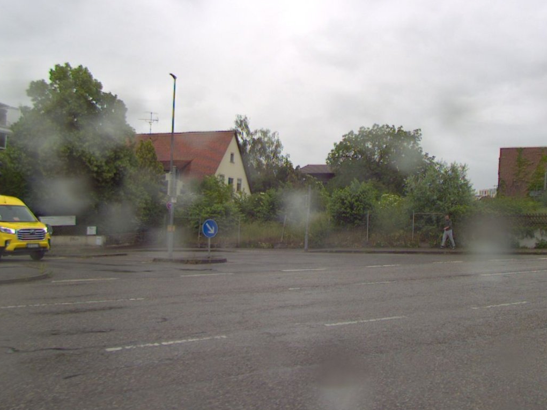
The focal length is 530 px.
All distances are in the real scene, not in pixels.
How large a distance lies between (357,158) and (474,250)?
171 ft

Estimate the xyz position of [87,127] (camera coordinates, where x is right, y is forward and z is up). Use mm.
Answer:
(-11322, 32433, 4529)

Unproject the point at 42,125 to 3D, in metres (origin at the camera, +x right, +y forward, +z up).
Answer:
(-13.83, 31.83, 4.56)

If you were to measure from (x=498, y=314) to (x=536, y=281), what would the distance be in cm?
450

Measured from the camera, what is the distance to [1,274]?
11.2m

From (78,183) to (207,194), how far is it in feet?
27.9

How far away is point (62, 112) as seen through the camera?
32861mm

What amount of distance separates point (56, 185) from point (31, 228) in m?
14.2

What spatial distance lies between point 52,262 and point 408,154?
58083 millimetres

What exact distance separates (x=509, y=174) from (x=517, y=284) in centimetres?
5500

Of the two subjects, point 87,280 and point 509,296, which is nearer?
point 509,296

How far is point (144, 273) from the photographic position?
39.8 feet

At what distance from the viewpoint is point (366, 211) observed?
96.3 feet

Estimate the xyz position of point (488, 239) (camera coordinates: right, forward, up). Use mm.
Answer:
(11115, 27103, -1743)

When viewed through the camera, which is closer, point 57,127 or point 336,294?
point 336,294

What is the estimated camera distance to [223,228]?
104ft

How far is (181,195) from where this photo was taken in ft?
133

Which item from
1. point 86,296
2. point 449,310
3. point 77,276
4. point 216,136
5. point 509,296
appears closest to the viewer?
point 449,310

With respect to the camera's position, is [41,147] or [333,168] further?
[333,168]

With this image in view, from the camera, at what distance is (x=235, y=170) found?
56.3 metres

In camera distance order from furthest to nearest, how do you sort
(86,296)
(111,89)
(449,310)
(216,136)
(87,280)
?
(216,136)
(111,89)
(87,280)
(86,296)
(449,310)

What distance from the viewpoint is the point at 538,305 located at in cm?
838

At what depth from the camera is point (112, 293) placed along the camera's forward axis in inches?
349
